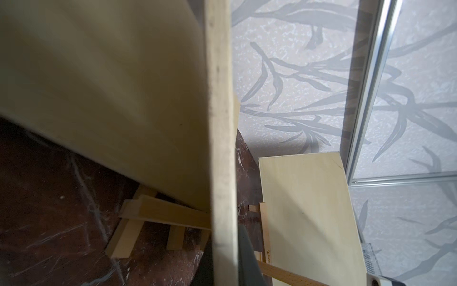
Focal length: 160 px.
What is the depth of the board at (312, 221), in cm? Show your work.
Actual size ≈ 28.5 cm
Endpoints: (268, 227), (354, 216)
Size in the image = √((354 - 268)² + (227 - 216)²) = 87 px
Depth = focal length · actual size / size in the image = 160 · 28.5 / 87 = 52.4 cm
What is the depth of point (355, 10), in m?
0.331
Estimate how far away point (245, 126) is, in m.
0.615
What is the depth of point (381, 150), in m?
0.634
